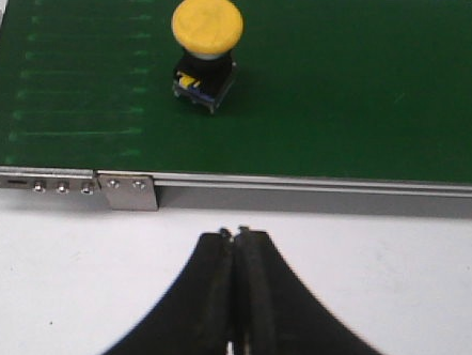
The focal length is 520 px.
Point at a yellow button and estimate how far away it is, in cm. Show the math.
Location: (206, 19)
Edge pixels: (172, 24), (242, 24)
Apparent size = 242 − 172 = 70 px
Physical size ≈ 3.9 cm
Distance from the camera = focal length × physical size ÷ apparent size = 520 × 3.9 ÷ 70 = 29.0 cm
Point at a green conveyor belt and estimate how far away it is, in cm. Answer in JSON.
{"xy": [367, 87], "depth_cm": 35.5}
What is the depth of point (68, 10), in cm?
36.4
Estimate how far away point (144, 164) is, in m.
0.322
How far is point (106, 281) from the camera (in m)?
0.360
